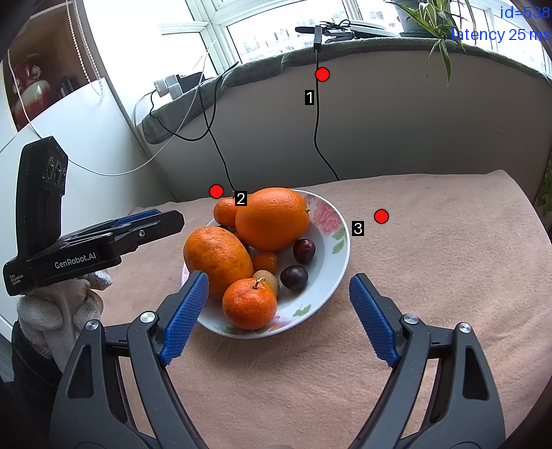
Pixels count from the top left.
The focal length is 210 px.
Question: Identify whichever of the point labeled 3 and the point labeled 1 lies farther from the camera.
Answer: The point labeled 1

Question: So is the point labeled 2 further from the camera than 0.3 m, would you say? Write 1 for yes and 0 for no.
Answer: 1

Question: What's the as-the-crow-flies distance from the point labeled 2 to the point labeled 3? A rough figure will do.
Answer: 0.43 m

